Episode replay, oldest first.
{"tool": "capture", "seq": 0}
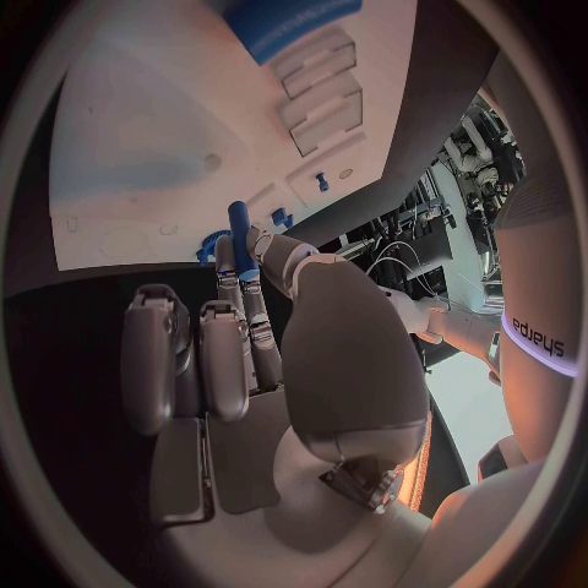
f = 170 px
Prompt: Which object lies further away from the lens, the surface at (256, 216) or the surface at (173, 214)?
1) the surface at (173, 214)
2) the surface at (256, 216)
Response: 2

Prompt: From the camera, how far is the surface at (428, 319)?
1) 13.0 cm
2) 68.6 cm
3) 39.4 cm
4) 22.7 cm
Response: 3

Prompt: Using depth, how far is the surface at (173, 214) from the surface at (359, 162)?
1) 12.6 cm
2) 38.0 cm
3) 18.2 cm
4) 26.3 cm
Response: 4

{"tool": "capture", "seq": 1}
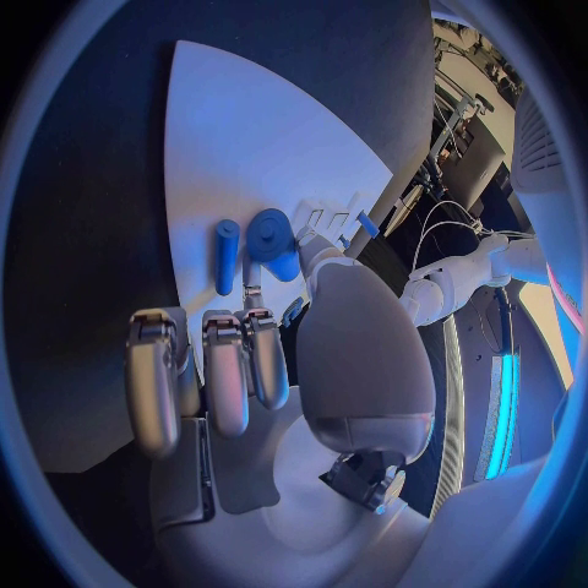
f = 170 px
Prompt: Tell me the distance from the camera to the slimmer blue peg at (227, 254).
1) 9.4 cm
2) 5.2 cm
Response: 1

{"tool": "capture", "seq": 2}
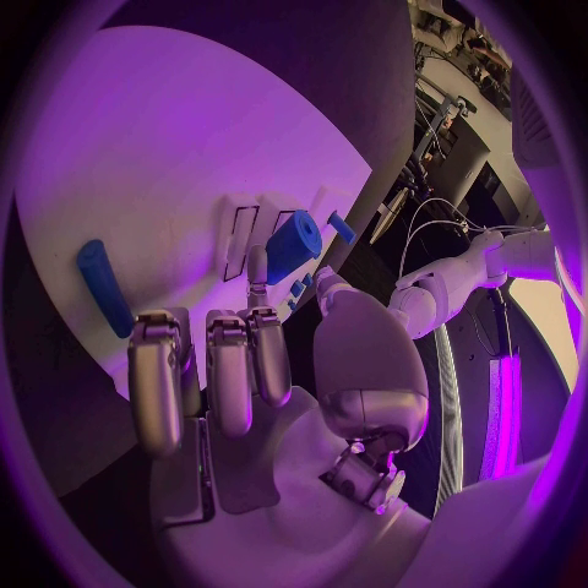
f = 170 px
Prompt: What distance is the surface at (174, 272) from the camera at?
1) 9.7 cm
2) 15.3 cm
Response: 1

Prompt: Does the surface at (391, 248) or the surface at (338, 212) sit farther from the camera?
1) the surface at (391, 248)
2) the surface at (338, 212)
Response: 1

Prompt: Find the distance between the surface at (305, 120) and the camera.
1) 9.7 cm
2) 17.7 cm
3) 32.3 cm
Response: 1

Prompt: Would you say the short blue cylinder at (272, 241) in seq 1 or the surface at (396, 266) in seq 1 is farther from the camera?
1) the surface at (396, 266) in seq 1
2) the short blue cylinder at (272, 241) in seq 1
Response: 1

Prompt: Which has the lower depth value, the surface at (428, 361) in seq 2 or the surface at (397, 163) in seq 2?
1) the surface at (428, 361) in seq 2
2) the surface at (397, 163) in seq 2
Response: 2

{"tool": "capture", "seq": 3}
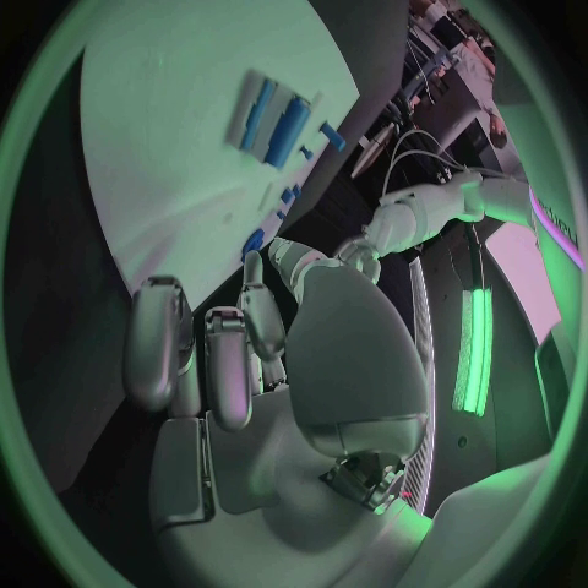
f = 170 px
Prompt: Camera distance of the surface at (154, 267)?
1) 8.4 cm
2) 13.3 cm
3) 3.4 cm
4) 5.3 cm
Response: 2

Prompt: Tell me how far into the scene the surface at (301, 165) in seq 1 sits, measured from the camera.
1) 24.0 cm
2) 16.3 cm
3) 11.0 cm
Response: 3

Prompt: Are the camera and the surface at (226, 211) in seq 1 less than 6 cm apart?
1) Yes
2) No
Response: 2

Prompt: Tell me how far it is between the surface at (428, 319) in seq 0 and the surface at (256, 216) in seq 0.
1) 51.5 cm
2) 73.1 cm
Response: 1

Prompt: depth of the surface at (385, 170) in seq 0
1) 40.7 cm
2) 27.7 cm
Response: 2

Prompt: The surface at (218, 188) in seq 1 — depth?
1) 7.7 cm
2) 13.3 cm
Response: 1

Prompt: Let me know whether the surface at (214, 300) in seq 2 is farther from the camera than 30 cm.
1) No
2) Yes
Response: 1

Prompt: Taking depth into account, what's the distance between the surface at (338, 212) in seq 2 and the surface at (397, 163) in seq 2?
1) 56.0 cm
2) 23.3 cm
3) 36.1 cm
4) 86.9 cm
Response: 3

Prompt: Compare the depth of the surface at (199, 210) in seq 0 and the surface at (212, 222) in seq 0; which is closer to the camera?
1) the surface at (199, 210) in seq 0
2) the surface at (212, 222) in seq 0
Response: 1

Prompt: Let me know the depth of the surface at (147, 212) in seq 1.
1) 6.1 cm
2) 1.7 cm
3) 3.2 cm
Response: 1

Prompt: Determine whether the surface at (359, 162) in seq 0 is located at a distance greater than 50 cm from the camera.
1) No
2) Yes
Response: 1

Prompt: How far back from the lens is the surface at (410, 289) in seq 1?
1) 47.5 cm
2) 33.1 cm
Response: 2

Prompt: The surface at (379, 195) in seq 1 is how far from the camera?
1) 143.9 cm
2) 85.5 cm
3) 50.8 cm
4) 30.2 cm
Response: 4

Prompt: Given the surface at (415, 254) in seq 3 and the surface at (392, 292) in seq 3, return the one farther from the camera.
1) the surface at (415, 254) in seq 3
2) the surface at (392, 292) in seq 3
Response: 1

